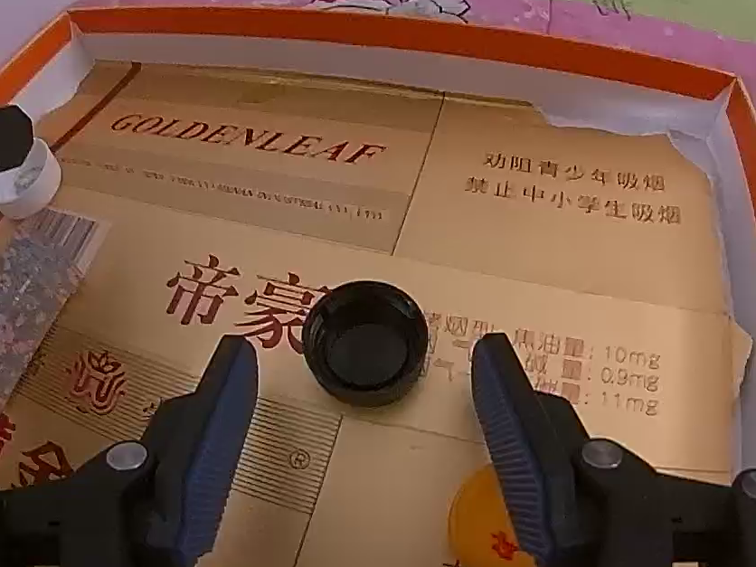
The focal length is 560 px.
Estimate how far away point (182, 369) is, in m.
0.139
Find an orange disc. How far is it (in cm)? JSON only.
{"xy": [482, 533], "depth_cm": 10.0}
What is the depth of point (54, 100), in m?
0.234
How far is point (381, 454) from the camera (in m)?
0.124
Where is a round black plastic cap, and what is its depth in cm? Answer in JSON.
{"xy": [366, 337], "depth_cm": 13.4}
